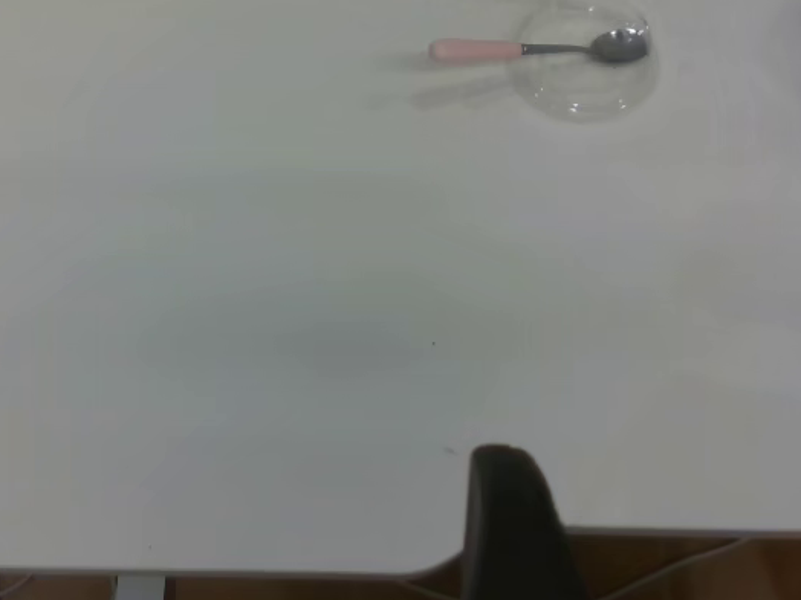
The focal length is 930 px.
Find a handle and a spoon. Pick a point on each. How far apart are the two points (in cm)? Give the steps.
Handle: pixel (447, 51), depth ≈ 57.6 cm
Spoon: pixel (616, 46), depth ≈ 57.1 cm
Difference across the image ≈ 10.2 cm
Depth difference = 57.6 - 57.1 = 0.5 cm
Straight-line distance = √(difference across the image² + depth difference²) = √(10.2² + 0.5²) = 10.2 cm
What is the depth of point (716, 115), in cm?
55.4
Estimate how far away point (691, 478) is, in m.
0.461
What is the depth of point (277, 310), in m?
0.500
